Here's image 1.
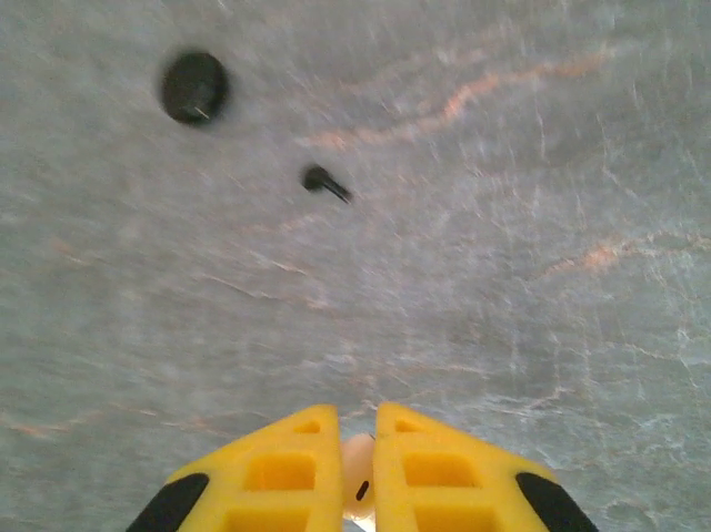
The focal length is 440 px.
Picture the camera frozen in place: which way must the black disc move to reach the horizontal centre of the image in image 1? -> Right
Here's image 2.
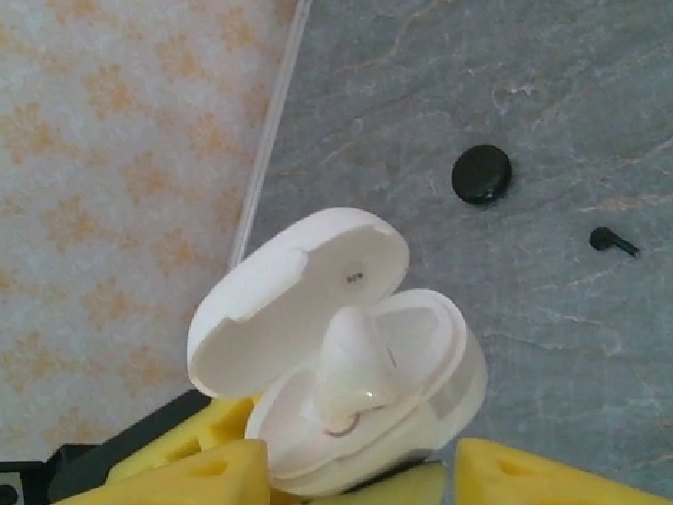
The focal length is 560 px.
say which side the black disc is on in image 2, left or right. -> Right
